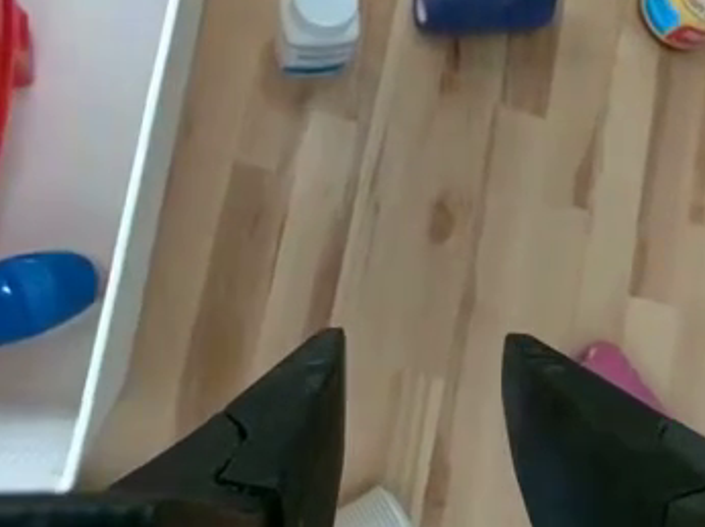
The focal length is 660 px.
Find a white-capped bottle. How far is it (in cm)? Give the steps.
Location: (318, 5)
Edge pixels: (280, 20), (359, 20)
Size in the image = 359 - 280 = 79 px
Real size: about 4.9 cm
Distance from the camera = focal length * real size / size in the image = 660 * 4.9 / 79 = 40.9 cm
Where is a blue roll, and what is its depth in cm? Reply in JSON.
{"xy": [496, 3], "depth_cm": 47.3}
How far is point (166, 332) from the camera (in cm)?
42.7
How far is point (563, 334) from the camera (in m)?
0.489
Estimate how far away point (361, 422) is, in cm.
44.8
